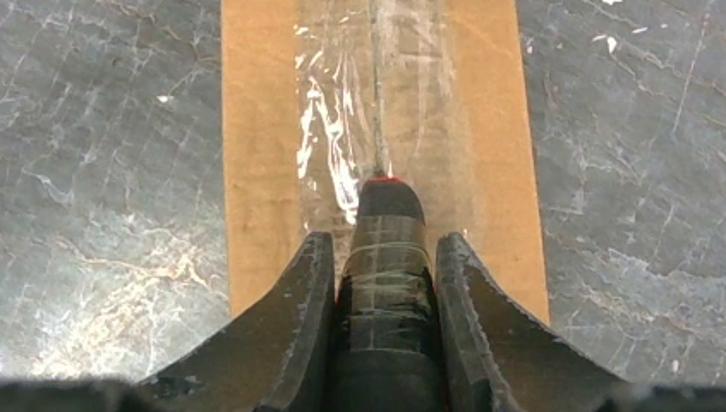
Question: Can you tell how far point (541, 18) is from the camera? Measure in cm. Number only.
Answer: 36.7

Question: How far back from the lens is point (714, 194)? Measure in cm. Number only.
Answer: 35.4

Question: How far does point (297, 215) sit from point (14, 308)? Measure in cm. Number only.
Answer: 17.8

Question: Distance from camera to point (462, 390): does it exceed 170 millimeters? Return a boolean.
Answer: False

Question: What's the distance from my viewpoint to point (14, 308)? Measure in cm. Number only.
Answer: 33.7

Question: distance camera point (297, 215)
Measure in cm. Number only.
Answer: 22.7

